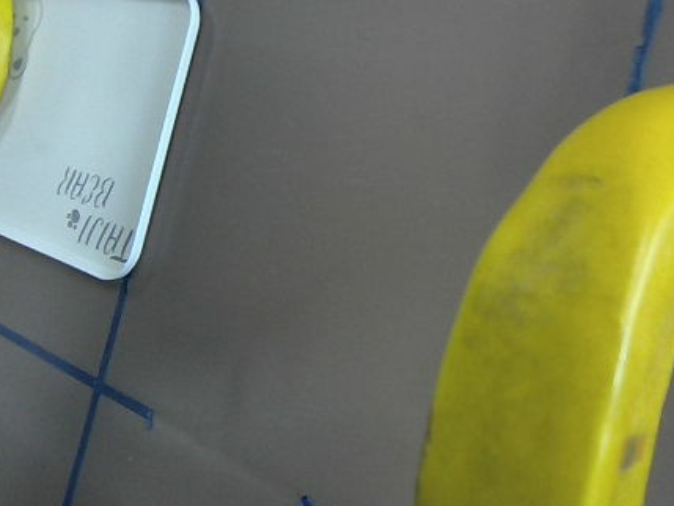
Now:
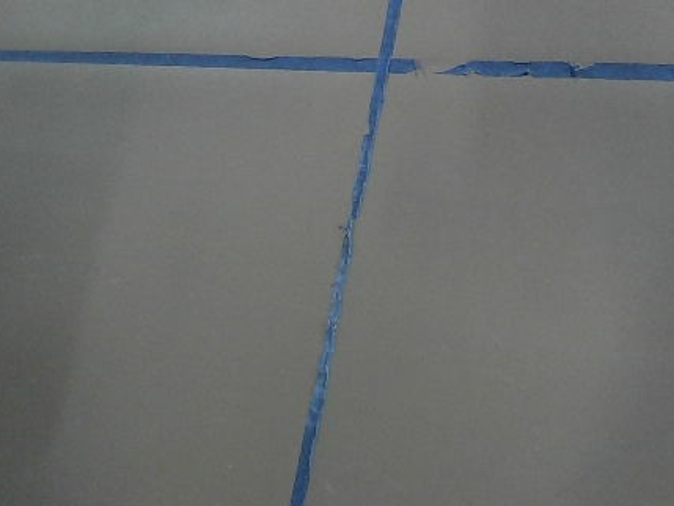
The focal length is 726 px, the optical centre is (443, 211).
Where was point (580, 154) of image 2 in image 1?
out of view
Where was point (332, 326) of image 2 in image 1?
hidden
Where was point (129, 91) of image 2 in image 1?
out of view
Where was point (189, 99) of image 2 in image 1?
[437, 1]
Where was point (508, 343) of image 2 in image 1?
out of view
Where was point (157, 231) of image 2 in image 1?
[402, 135]
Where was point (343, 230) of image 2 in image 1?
hidden
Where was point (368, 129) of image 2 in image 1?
[642, 40]
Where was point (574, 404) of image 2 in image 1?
out of view
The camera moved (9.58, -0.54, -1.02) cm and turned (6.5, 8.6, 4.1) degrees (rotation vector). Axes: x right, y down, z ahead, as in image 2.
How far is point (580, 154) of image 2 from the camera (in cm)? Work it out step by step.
In image 1: out of view, so can't triangulate
Depth by eye ≈ 41.7 cm
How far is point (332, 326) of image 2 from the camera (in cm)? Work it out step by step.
In image 1: hidden, so can't triangulate
Depth by eye ≈ 45.3 cm
